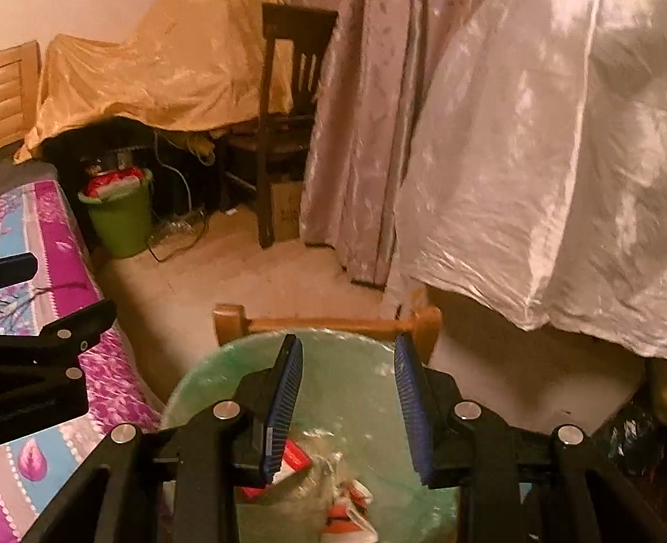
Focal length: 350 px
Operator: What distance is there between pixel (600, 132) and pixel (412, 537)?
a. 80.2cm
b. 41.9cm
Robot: b
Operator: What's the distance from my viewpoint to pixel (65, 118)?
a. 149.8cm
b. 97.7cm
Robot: b
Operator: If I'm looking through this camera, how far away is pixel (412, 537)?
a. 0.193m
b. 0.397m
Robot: a
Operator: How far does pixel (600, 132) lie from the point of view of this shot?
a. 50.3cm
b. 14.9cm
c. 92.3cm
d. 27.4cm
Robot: d
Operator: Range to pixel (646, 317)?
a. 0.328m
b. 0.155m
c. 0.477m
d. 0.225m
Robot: a
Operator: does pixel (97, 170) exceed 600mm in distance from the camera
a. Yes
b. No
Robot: a
